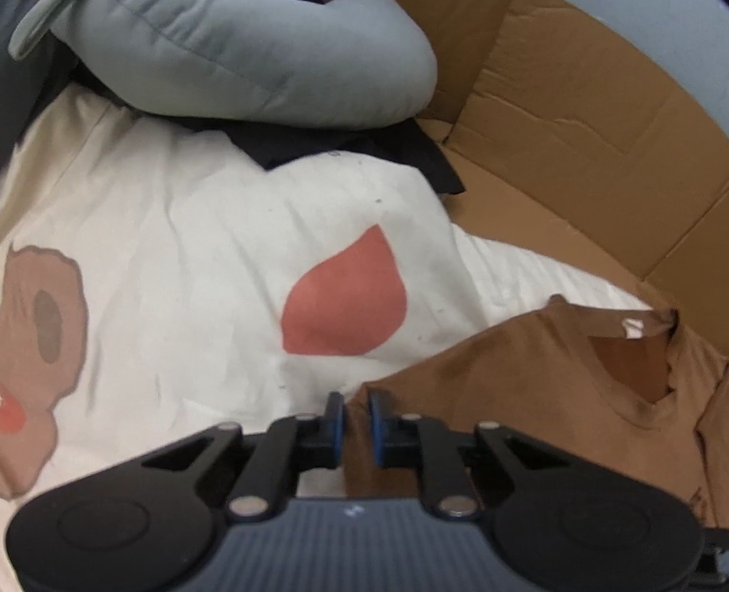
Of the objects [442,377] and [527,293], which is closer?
[442,377]

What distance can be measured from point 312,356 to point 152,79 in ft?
0.518

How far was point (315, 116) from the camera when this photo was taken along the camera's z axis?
175 mm

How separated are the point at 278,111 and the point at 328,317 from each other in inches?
4.27

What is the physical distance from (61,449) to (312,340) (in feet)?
0.498

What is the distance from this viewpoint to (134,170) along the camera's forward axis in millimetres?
154

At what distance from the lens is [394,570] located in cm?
4.1

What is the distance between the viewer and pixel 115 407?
12.9 cm

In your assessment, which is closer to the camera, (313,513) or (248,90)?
(313,513)

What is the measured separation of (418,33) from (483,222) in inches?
7.07

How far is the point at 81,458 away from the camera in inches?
4.92

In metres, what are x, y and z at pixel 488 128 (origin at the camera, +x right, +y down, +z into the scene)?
(0.132, -0.179, 0.335)

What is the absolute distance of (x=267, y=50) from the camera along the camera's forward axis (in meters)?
0.133

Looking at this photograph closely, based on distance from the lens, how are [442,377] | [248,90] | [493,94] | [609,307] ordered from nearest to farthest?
1. [248,90]
2. [442,377]
3. [609,307]
4. [493,94]

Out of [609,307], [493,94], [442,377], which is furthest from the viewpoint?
[493,94]

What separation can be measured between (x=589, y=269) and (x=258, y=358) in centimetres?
34.7

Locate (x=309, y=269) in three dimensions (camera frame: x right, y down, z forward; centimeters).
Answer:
(-2.5, -1.2, 15.9)

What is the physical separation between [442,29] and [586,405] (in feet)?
1.180

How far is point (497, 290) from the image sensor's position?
0.768 ft

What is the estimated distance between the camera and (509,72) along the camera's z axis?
27.7 cm

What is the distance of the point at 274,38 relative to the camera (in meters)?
0.132

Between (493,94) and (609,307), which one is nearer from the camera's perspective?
(609,307)

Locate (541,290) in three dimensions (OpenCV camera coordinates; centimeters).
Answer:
(13.5, -0.6, 25.0)
